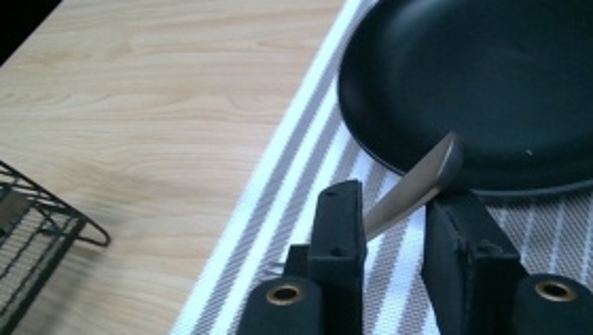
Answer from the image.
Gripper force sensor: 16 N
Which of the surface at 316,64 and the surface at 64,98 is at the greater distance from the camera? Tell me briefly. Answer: My answer is the surface at 64,98.
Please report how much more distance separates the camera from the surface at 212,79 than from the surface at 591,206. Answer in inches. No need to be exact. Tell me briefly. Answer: By about 8 inches.
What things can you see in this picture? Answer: I can see a black dish, a striped mat, a metal utensil, a dark wire rack, a light wood-grain surface and black gripper fingers.
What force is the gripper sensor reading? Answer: It reads 16 N.
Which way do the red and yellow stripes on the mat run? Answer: The mat's stripes are grey and white, not red and yellow.
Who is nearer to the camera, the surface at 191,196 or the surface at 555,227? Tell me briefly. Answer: The surface at 555,227, it seems.
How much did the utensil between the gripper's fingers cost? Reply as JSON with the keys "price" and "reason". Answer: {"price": null, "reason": "The photo doesn't show what the utensil cost."}
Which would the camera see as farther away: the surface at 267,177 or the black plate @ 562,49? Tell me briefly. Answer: The surface at 267,177, it's more distant.
